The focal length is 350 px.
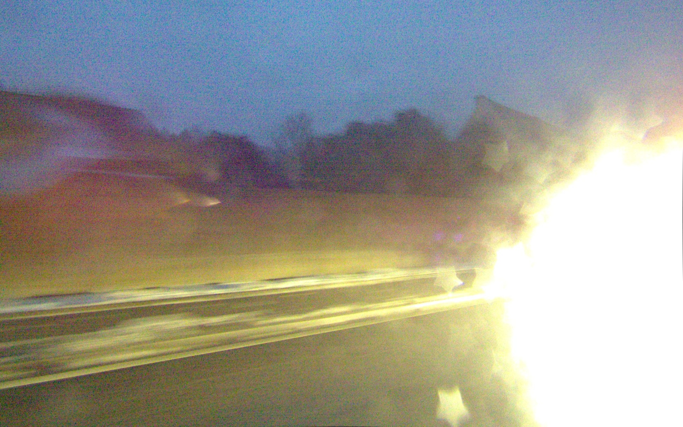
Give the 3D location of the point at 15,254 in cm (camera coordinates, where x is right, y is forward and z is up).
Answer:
(-467, 498, -52)

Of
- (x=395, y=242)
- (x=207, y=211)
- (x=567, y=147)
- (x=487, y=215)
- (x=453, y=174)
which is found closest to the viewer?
(x=207, y=211)

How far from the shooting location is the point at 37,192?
16.6 feet

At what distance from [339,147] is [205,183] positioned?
1660 cm

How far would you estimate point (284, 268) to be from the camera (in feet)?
23.0

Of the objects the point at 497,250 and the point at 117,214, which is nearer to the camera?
the point at 117,214

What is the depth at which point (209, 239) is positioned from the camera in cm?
625

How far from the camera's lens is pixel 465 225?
9.80m

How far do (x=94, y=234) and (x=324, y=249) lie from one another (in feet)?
13.1

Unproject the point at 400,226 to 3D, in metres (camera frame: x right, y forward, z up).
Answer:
(1.37, 8.44, -0.25)

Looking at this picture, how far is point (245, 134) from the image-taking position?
20449mm

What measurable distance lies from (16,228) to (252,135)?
16231 mm

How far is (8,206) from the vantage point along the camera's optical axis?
4899 mm

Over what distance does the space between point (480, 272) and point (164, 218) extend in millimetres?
6828

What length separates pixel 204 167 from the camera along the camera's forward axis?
668 cm

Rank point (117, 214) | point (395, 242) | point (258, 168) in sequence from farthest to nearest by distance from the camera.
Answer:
1. point (258, 168)
2. point (395, 242)
3. point (117, 214)

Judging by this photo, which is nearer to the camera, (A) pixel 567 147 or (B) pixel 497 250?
(B) pixel 497 250

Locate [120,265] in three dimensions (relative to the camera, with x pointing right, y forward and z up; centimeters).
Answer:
(-356, 557, -76)

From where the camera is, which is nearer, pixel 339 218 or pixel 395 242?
pixel 339 218

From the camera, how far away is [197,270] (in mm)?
6171

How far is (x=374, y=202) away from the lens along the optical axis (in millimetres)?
7992

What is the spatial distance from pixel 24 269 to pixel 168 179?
7.44 ft

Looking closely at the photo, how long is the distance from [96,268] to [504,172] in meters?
16.2
